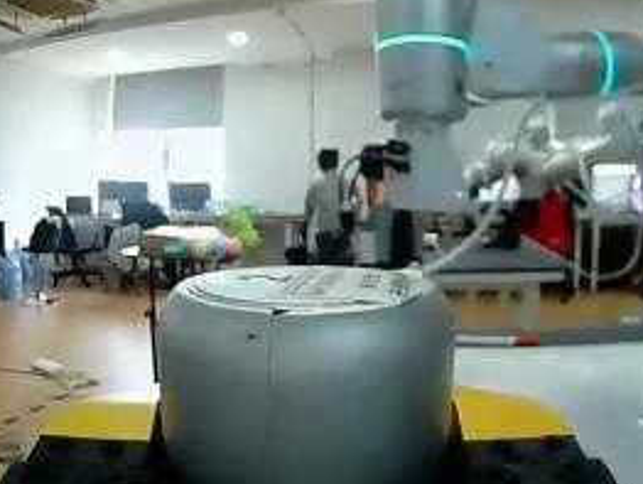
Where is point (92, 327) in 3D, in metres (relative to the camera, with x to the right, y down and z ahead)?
(-1.678, 0.676, 3.550)

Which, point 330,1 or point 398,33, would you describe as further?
point 330,1

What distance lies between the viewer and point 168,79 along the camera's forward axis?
5.146m

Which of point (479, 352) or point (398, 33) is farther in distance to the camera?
point (479, 352)

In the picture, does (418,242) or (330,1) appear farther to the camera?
(330,1)

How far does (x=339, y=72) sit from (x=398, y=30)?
15.090 ft

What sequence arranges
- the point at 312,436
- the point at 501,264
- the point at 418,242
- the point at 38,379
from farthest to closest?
the point at 38,379 → the point at 501,264 → the point at 418,242 → the point at 312,436

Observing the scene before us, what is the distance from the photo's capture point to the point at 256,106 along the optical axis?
502.1 cm

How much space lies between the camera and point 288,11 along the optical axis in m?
3.960

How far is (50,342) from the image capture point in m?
3.120

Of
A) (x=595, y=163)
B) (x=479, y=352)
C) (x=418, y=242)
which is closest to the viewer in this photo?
(x=418, y=242)

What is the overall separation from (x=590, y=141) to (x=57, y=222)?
4323 millimetres

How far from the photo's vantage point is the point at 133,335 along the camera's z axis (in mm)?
3519

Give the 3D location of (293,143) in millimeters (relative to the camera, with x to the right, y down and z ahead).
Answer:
(-275, -953, 4995)

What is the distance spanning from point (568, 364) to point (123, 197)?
530.2 centimetres

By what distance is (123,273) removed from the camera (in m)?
5.184

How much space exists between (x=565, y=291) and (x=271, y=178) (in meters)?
3.034

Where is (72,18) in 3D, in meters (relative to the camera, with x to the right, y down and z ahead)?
(-2.386, -2.051, 4.190)

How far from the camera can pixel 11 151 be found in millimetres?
4697

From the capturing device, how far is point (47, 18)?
3928 mm

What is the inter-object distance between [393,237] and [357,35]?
4488mm

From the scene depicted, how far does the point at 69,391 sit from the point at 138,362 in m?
0.603

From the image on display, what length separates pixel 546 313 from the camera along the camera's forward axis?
3.752m
